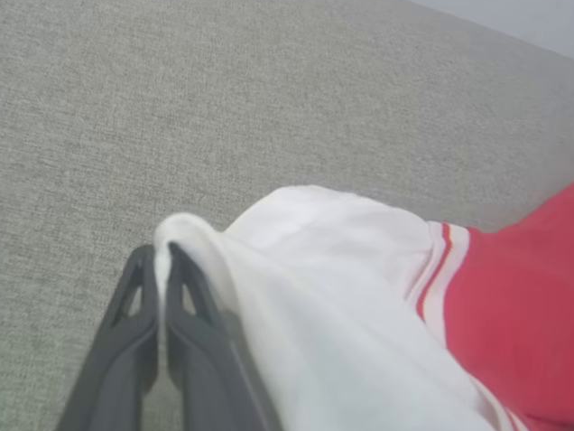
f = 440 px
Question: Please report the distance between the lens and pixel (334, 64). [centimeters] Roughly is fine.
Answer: 28

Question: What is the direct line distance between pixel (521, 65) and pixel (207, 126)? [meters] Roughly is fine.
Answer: 0.29

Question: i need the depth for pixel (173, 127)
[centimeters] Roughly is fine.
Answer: 19

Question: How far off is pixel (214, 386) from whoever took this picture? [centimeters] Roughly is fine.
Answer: 7

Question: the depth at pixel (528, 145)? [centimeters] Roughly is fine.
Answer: 30

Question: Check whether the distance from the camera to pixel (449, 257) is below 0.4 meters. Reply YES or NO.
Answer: YES

